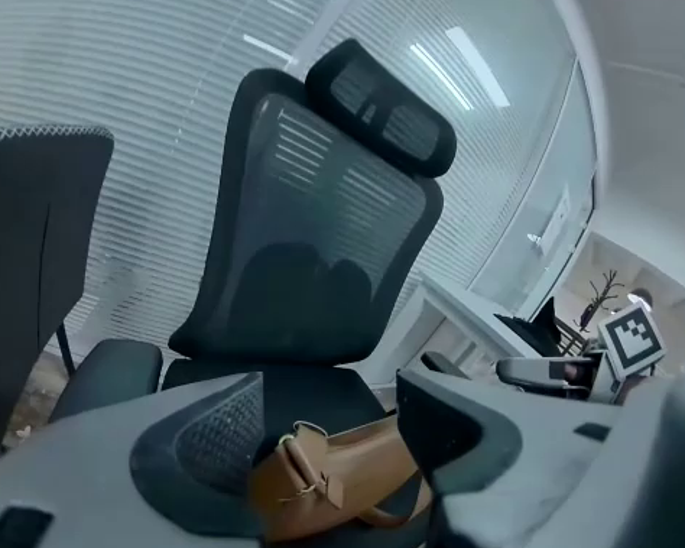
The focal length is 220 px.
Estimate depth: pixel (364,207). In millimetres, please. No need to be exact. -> 448 millimetres.
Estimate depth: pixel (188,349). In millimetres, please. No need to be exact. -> 360 millimetres.
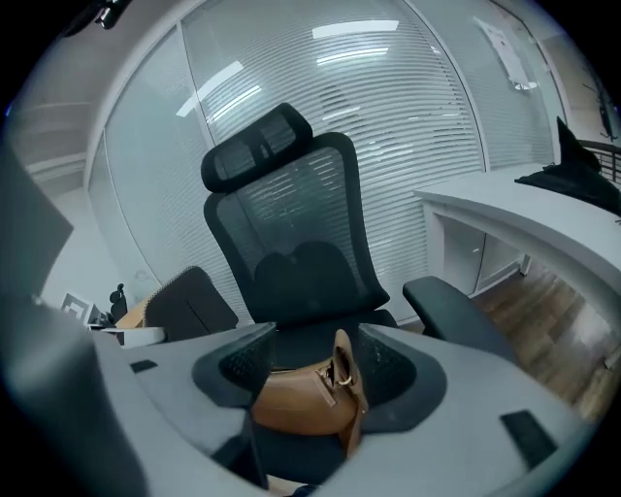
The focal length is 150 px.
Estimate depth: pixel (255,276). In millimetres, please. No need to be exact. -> 462 millimetres.
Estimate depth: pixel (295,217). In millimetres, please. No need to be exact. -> 412 millimetres.
